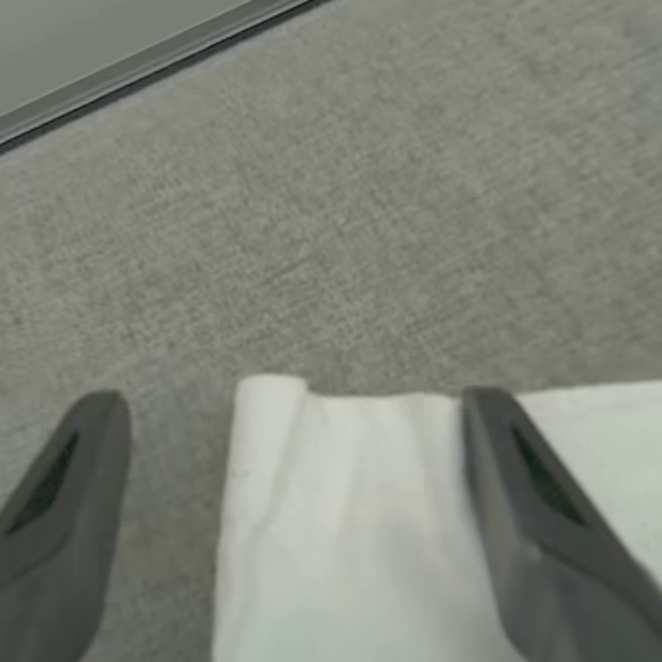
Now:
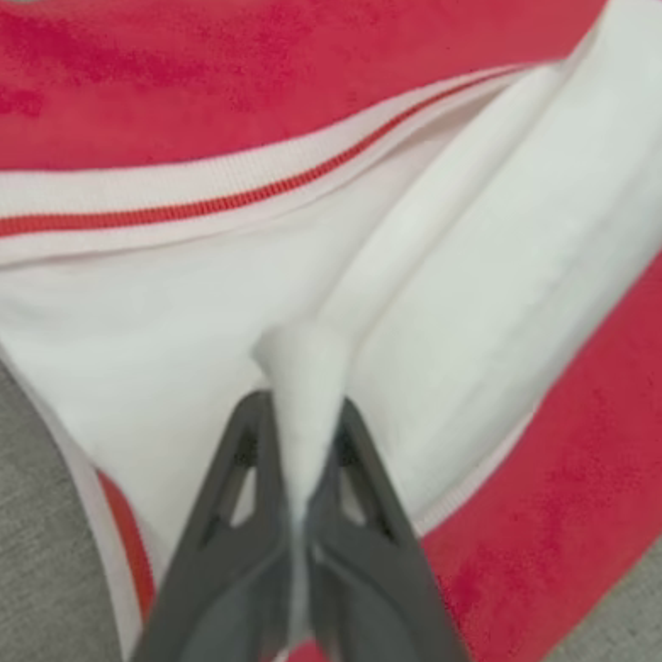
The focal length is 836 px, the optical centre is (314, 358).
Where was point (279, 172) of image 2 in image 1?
out of view
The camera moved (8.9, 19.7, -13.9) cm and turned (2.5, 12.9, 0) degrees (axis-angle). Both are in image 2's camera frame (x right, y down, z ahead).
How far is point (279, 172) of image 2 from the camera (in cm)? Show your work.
Match in image 1: out of view, so can't triangulate
Depth: about 17.0 cm
